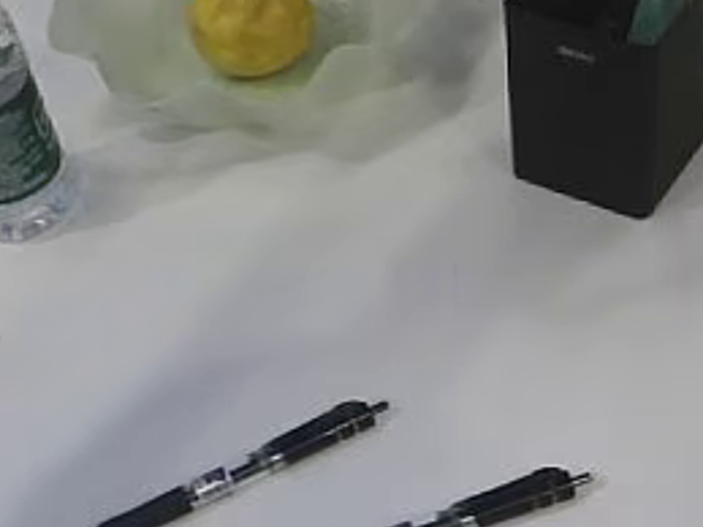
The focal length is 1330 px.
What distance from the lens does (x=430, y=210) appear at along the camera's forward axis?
65.9cm

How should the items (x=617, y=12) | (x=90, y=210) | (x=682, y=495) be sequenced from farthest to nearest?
1. (x=90, y=210)
2. (x=617, y=12)
3. (x=682, y=495)

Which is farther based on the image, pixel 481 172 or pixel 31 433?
pixel 481 172

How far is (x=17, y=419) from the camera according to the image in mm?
601

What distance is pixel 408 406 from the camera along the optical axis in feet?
1.879

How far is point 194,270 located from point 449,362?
143 mm

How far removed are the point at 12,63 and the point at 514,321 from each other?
26.3cm

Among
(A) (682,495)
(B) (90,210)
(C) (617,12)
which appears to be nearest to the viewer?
(A) (682,495)

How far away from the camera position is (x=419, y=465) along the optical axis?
1.803ft

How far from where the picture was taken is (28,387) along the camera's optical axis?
2.014 ft

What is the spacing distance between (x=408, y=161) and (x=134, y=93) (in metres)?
0.151

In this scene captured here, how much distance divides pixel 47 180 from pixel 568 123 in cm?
25.8

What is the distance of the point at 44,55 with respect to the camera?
0.800m

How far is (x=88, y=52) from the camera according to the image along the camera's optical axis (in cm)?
71.7

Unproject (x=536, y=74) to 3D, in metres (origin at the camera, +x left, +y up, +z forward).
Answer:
(-0.084, 0.085, 0.610)

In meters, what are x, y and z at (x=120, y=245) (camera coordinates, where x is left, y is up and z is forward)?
(0.116, 0.009, 0.674)

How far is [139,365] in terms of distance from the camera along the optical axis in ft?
2.011

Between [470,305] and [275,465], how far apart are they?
0.398 feet

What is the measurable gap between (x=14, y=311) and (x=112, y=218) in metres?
0.072

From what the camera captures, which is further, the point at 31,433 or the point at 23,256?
the point at 23,256

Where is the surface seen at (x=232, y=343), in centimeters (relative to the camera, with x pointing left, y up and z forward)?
(5.5, -3.7, 61.4)

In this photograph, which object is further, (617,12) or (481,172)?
(481,172)

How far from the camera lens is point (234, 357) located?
608 millimetres
